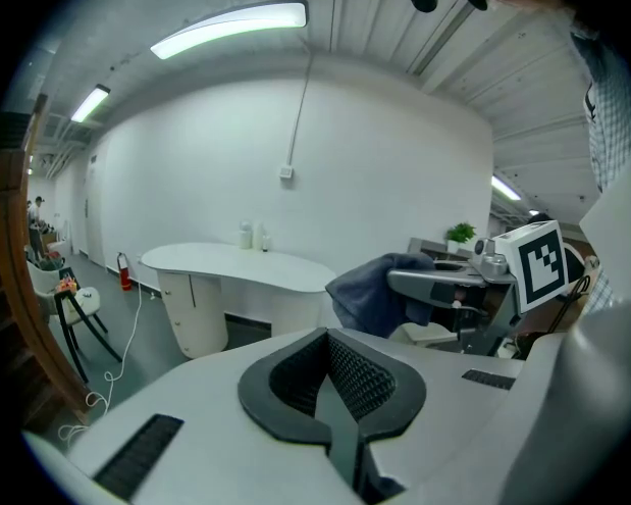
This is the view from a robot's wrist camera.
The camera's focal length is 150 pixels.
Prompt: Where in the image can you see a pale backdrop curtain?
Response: Not visible.

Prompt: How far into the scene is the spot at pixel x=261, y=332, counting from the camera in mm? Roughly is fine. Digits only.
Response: 1240

